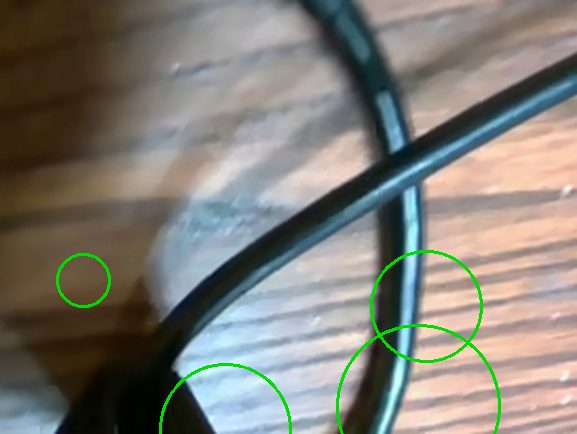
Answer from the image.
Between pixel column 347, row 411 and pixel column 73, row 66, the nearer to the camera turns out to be pixel column 73, row 66.
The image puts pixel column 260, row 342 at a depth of 9.9 cm.
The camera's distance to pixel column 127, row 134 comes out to 7.7 cm.
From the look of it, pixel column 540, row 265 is 11.0 cm from the camera.
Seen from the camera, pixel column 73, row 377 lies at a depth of 9.2 cm.
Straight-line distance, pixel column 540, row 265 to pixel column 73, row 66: 7.4 cm.
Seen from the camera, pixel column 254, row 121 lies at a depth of 8.2 cm.
